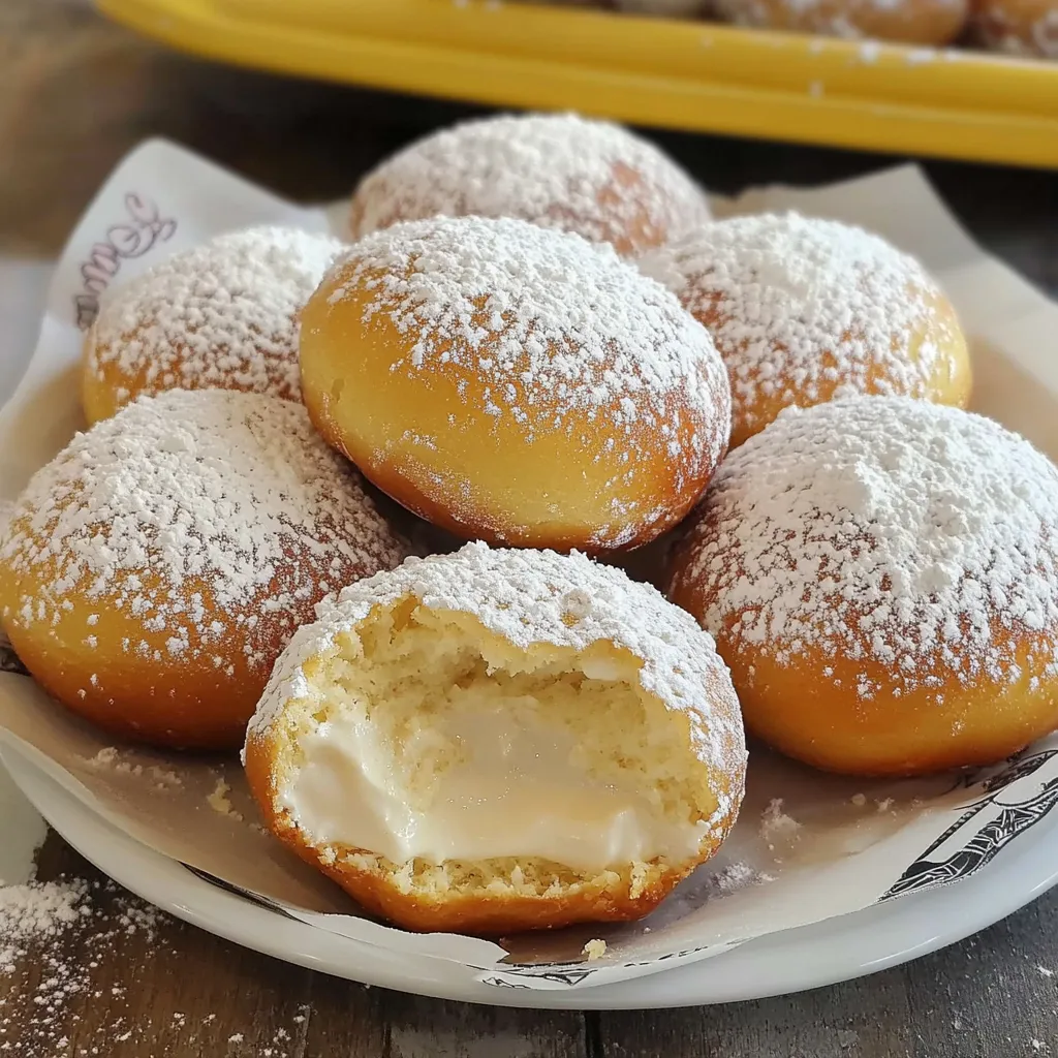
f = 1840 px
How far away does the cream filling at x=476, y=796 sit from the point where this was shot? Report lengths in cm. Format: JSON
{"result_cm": 29.3}
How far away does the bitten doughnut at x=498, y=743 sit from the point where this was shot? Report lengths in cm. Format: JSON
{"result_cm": 29.7}
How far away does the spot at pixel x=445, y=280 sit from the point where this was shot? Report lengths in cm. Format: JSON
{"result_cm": 31.9}
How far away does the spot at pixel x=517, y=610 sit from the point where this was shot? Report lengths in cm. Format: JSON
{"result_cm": 28.7}
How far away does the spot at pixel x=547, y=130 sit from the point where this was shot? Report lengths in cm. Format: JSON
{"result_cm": 43.5}
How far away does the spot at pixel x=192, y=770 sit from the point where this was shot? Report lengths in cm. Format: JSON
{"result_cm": 31.7}
